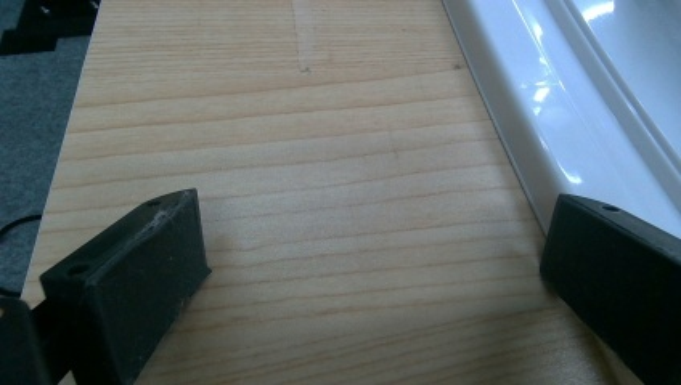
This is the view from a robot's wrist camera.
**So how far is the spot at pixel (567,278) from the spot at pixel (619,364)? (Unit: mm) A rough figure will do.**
Around 30 mm

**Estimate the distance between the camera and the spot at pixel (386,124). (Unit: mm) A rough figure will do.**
Around 120 mm

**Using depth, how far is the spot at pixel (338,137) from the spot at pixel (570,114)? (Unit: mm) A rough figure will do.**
Around 80 mm

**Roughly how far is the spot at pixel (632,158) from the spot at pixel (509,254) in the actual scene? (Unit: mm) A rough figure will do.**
Around 56 mm

